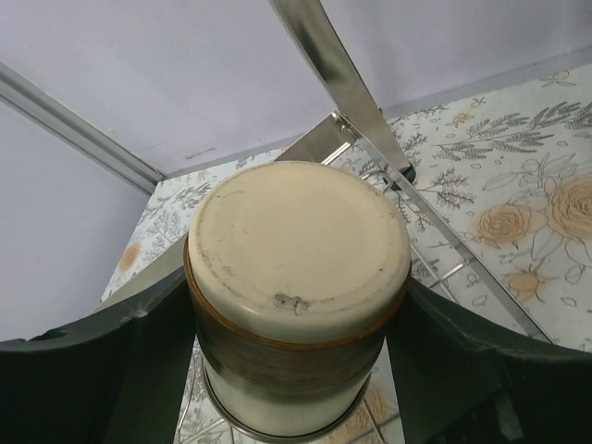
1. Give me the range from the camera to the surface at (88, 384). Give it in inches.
The depth is 2.7 inches.
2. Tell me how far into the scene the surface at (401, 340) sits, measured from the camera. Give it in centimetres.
11.5 centimetres or so.
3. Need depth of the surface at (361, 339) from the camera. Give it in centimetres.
9.3 centimetres.
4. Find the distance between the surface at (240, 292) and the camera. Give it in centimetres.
Around 8.7 centimetres.
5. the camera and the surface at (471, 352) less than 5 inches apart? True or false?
True.
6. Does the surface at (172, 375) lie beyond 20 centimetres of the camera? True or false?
False.
